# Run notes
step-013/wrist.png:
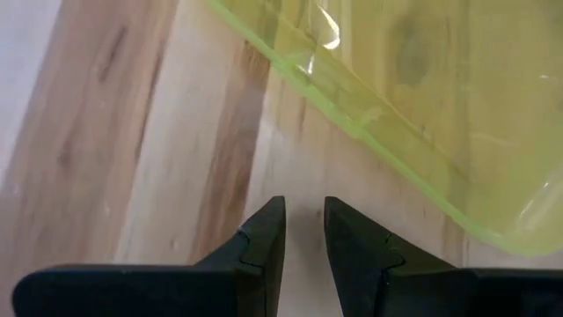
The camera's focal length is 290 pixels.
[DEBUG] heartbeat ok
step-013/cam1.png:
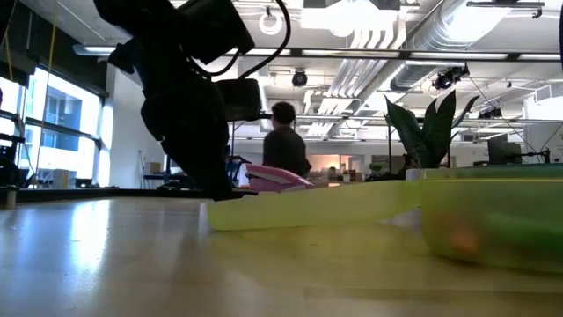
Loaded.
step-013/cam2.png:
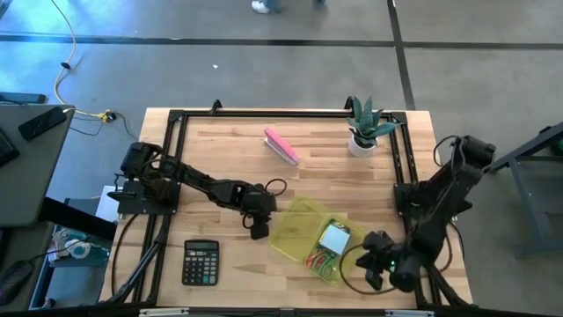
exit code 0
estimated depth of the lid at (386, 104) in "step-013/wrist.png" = 0.127 meters
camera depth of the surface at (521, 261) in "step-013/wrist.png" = 0.128 meters
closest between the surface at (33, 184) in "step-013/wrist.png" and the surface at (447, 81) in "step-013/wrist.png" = the surface at (33, 184) in "step-013/wrist.png"
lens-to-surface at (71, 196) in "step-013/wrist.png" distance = 0.104 meters
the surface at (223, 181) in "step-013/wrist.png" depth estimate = 0.112 meters
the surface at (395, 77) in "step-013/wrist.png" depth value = 0.130 meters
